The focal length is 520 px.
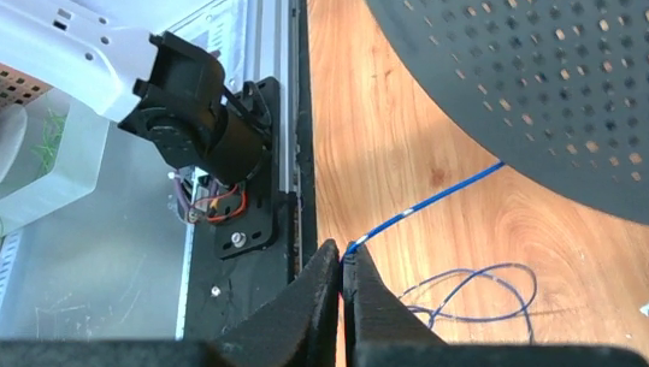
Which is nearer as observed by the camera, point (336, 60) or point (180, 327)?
point (180, 327)

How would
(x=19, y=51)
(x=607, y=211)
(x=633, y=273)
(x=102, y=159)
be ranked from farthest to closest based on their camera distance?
(x=102, y=159)
(x=19, y=51)
(x=633, y=273)
(x=607, y=211)

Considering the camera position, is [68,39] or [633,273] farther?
[68,39]

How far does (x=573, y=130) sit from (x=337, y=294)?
0.07m

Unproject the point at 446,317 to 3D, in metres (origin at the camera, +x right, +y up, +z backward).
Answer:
(0.084, -0.092, -0.350)

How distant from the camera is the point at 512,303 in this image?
328mm

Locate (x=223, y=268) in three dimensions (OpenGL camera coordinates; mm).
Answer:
(-93, -80, -490)

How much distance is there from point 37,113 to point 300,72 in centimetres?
43.0

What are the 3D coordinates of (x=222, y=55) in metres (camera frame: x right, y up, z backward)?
(-0.127, 0.160, -0.662)

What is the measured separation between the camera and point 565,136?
0.12 metres

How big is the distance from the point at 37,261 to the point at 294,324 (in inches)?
28.22

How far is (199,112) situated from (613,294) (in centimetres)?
32.6

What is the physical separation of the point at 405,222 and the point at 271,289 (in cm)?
13.4

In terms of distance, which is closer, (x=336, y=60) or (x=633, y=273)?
(x=633, y=273)

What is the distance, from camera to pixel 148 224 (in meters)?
0.59

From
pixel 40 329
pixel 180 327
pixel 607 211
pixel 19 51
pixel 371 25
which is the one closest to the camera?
pixel 607 211

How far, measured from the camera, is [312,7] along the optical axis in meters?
0.60

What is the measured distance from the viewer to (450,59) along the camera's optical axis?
0.12 m

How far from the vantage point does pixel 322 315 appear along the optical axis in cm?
9.2

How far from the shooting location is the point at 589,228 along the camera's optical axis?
12.59 inches

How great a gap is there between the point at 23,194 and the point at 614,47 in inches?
29.06

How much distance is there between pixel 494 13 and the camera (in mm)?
112

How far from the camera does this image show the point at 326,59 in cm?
54.7
